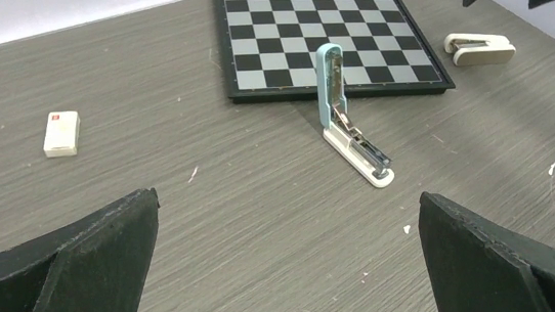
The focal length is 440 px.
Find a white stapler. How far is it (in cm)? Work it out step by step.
Location: (477, 48)
Endpoints: (445, 49), (514, 49)
Span in the image = 514 - 445 = 69 px
Physical span ≈ 10.4 cm
Distance = focal length · physical span / span in the image = 440 · 10.4 / 69 = 66.3 cm
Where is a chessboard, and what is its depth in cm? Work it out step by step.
Location: (287, 12)
Endpoints: (219, 38), (418, 29)
Span in the image = √((418 - 219)² + (38 - 29)²) = 199 px
Physical span ≈ 31.4 cm
Distance = focal length · physical span / span in the image = 440 · 31.4 / 199 = 69.4 cm
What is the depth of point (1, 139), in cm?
49.2
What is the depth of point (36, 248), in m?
0.093
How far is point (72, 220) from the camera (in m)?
0.437
